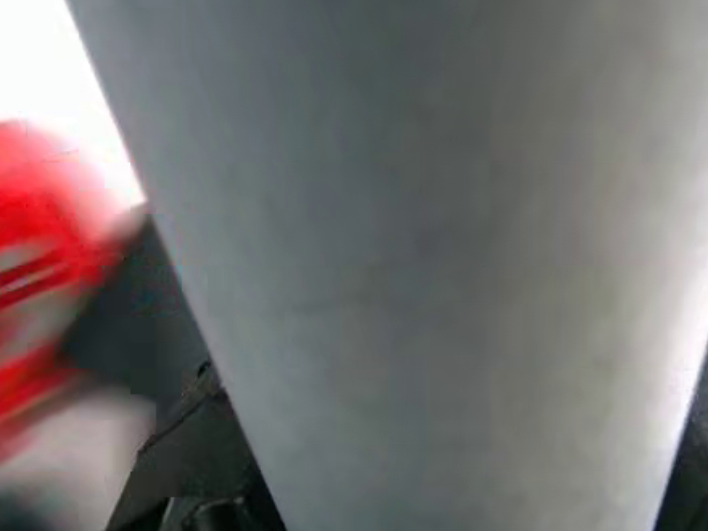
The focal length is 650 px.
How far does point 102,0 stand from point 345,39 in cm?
1.7

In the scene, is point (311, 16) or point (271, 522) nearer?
point (311, 16)

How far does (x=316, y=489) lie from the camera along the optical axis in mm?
55

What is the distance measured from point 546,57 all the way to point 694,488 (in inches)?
1.84

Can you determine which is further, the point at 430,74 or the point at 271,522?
the point at 271,522

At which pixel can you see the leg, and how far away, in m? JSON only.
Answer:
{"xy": [436, 177], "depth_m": 0.038}

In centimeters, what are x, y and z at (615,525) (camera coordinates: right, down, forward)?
(2.2, 2.2, 5.6)

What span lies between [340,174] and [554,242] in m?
0.014

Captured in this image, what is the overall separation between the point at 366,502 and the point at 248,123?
1.28 inches

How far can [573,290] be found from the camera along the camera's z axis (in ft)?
0.140

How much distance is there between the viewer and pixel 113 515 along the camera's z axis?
63 mm

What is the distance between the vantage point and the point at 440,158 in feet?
0.124

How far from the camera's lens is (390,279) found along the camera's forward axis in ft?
0.141

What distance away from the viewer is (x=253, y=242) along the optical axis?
4.6cm

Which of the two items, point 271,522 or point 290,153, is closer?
point 290,153

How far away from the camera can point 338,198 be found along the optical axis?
1.59 inches

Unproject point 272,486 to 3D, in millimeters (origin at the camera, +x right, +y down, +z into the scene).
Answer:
(-7, 20, 60)

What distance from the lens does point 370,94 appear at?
0.036 metres
